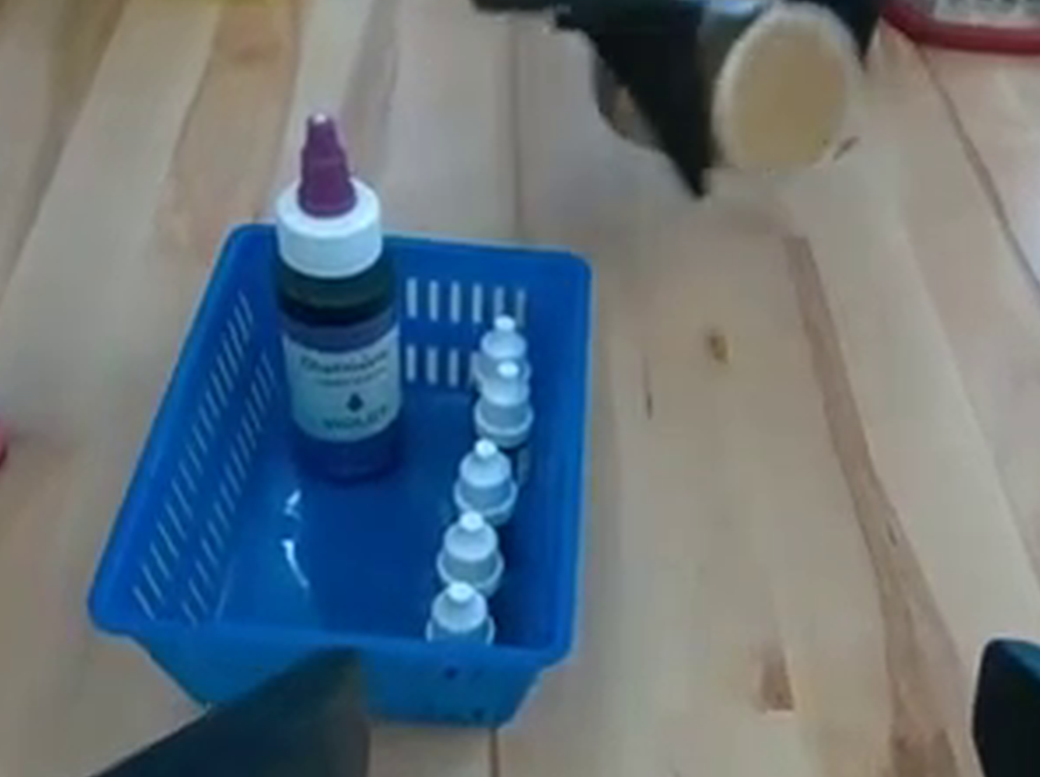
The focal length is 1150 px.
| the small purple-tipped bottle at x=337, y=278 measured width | 3 centimetres. |
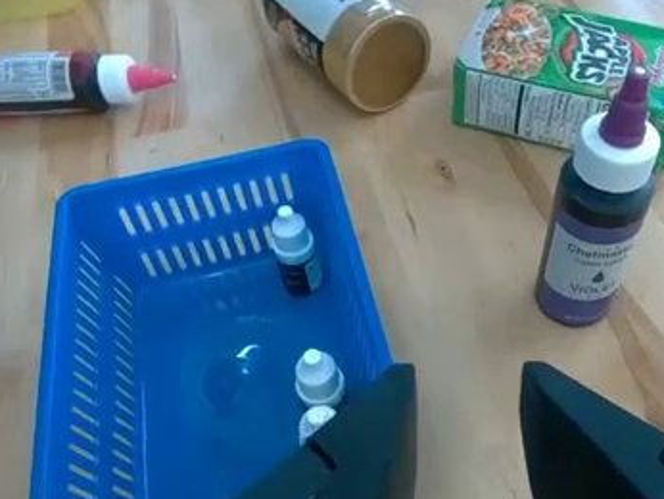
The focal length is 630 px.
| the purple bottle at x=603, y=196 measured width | 3 centimetres. |
